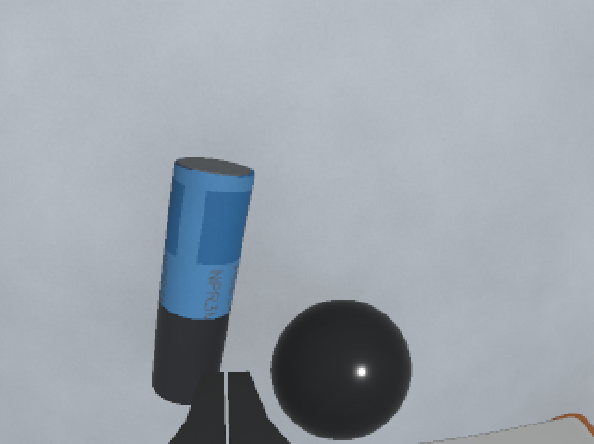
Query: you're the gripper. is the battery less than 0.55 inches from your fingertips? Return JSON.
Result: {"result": false}
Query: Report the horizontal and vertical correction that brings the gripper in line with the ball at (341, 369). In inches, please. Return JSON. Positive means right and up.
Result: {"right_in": 1.1, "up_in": 0.4}
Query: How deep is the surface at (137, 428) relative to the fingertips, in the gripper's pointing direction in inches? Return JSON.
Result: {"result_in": 1.1}
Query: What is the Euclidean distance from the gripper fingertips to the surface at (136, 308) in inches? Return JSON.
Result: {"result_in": 1.6}
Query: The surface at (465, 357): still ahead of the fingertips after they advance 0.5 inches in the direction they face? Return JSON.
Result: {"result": true}
